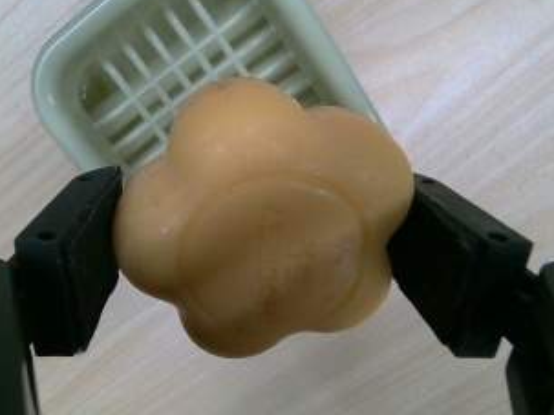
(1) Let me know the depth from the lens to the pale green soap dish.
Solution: About 13.1 cm
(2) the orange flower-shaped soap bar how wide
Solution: About 6.2 cm
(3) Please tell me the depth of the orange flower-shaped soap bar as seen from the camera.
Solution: About 7.5 cm
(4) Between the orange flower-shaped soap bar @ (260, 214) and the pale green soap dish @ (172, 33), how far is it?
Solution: About 8.3 cm
